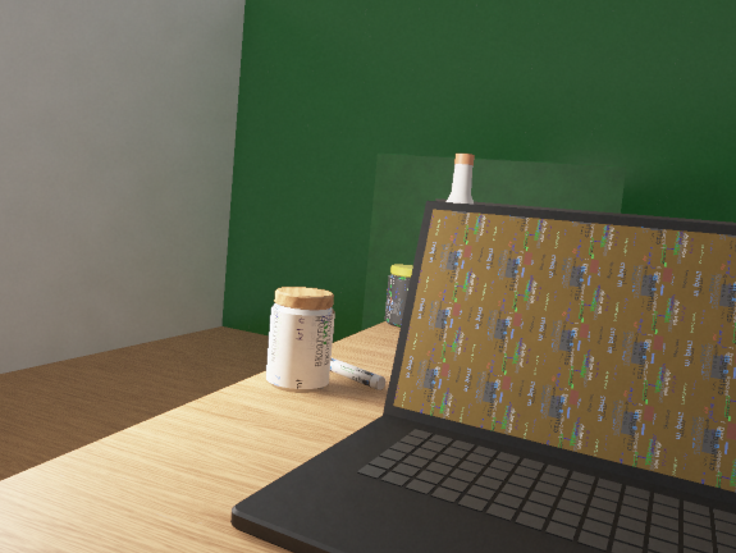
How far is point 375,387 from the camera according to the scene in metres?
0.697

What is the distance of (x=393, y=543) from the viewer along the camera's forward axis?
36.6 cm

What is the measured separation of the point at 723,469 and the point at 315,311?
381 mm

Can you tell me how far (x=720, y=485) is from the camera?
47.1cm

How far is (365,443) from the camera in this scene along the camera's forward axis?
1.677 ft

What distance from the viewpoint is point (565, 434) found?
1.710ft

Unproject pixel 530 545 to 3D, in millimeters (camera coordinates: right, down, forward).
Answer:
(96, 160, 379)

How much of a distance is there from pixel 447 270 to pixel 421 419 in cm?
13.9

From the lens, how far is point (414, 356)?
1.930ft

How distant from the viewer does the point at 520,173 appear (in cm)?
223.7

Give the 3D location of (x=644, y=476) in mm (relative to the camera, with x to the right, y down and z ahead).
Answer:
(213, 154, 493)

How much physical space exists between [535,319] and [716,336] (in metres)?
0.136

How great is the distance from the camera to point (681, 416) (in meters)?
0.490

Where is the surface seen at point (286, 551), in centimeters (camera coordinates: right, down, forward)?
(-4.8, 16.0, 36.8)

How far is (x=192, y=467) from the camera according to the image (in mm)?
462
